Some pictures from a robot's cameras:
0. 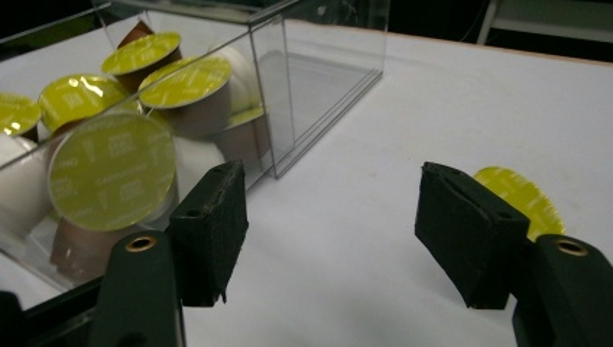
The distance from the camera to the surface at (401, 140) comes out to 25.8 centimetres.
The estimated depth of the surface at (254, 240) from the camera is 19.5 centimetres.
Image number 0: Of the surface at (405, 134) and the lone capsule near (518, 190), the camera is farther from the surface at (405, 134).
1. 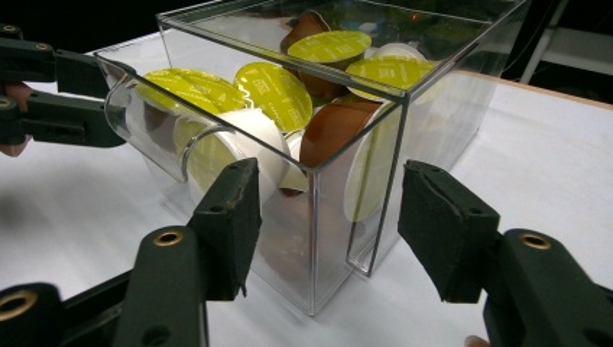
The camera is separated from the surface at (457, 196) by 7.8 centimetres.
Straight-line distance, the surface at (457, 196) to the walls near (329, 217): 3.5 centimetres.
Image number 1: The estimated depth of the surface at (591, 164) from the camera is 24.9 centimetres.
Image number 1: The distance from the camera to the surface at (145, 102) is 12.2 centimetres.
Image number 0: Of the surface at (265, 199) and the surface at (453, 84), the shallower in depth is the surface at (265, 199).
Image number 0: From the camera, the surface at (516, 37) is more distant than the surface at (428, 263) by 158.9 centimetres.
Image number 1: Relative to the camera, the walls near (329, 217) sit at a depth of 9.2 centimetres.
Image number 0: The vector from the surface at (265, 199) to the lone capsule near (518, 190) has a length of 15.0 centimetres.
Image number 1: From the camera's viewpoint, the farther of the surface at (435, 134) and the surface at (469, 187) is the surface at (469, 187).
